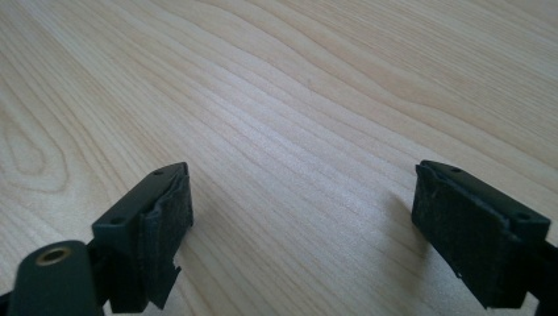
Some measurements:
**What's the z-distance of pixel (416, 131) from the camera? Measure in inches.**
5 in

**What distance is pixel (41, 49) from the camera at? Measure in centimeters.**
14 cm

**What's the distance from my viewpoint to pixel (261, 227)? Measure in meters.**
0.10 m

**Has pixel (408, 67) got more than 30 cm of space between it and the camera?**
no

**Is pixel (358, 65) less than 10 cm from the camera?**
no

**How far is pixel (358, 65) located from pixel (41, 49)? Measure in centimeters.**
16 cm

